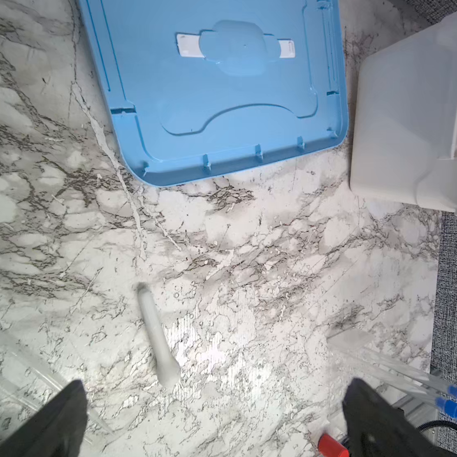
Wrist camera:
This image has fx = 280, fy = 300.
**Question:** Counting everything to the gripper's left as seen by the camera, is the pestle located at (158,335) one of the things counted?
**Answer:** Yes.

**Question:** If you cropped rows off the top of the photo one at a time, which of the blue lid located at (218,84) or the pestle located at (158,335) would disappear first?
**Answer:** The blue lid.

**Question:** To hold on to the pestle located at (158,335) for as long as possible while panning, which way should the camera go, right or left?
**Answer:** Left.

